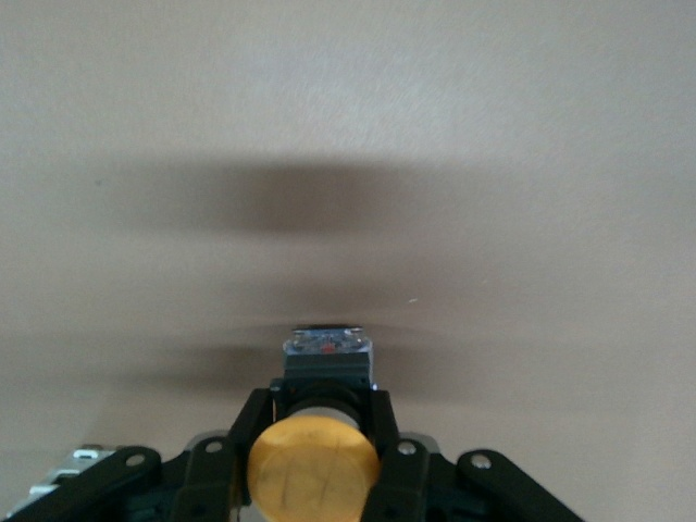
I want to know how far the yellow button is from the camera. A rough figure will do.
It's 11 cm away.

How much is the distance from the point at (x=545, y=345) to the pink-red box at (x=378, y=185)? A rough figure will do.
I can't see the pink-red box here.

